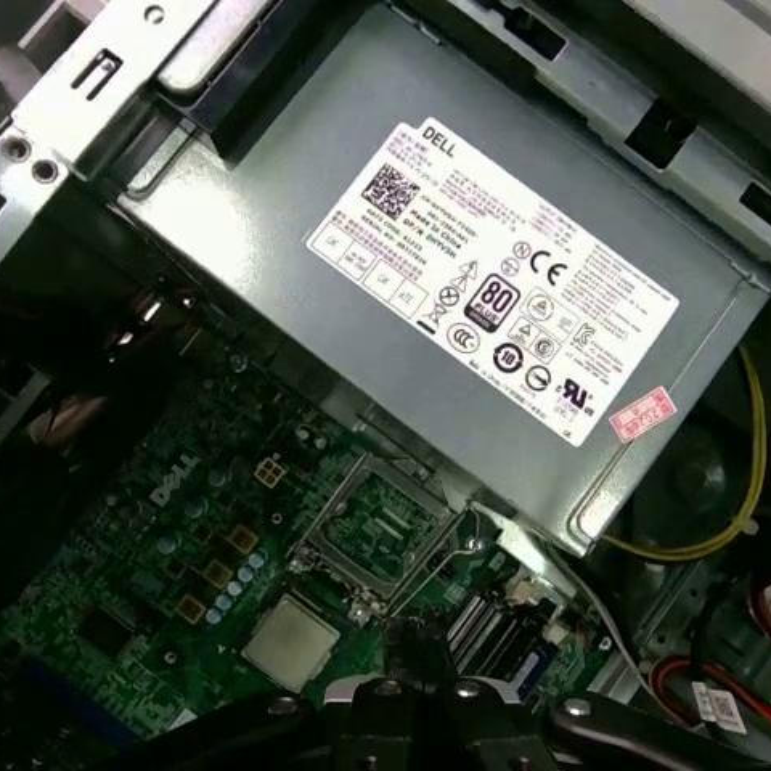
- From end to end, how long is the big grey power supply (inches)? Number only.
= 4.6
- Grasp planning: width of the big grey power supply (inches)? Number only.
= 3.2
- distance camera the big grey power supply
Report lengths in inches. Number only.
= 5.8
